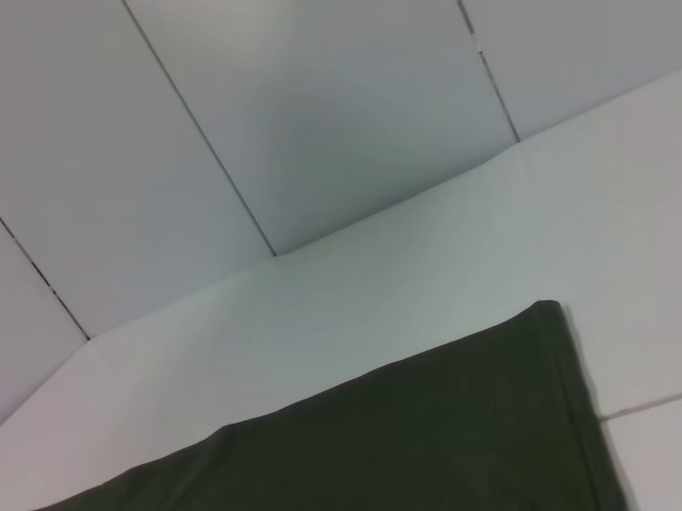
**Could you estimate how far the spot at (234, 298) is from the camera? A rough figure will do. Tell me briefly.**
0.95 m from the camera.

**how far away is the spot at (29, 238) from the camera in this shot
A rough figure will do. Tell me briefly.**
The depth is 1.10 m.

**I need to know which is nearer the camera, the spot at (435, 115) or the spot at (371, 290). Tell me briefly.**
The spot at (371, 290) is nearer.

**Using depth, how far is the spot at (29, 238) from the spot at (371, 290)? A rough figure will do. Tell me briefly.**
The distance is about 0.70 m.

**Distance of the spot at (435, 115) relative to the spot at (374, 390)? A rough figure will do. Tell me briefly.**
That's roughly 0.50 m.

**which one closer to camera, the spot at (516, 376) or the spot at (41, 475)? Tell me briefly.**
The nearer one is the spot at (516, 376).

